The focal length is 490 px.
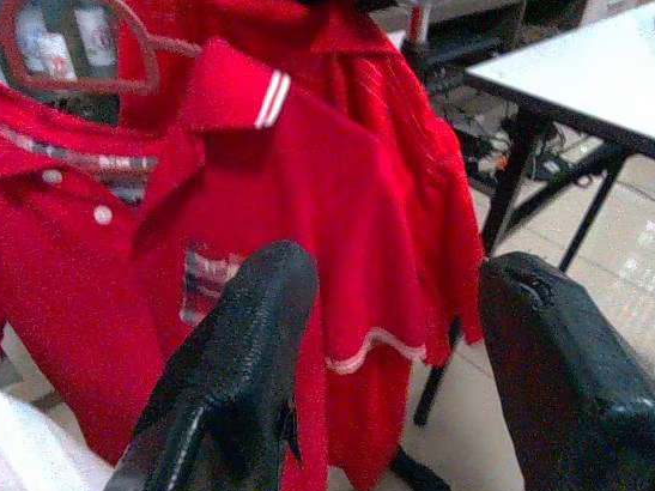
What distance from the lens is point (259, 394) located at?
6.5cm

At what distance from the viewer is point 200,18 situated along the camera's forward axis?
14.25 inches

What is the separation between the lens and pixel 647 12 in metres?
0.714

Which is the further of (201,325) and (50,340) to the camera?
(50,340)

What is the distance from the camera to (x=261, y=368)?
2.61 inches

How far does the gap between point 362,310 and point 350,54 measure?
0.192 meters

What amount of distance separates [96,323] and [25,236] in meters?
0.088

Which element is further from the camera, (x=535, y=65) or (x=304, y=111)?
(x=535, y=65)

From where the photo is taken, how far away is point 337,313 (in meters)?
0.384

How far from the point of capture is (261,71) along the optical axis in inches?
10.62

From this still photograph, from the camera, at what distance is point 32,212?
326 millimetres

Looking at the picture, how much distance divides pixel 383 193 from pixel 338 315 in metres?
0.112

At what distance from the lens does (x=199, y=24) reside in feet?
1.198

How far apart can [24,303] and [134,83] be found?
19.6cm

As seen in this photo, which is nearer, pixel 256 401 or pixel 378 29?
pixel 256 401

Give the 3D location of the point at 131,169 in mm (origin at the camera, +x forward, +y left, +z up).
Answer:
(329, 130, 51)

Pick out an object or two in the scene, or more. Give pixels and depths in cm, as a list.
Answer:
- white table (613, 76): 54.2 cm

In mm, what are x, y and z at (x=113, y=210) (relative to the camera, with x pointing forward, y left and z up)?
(331, 142, 24)
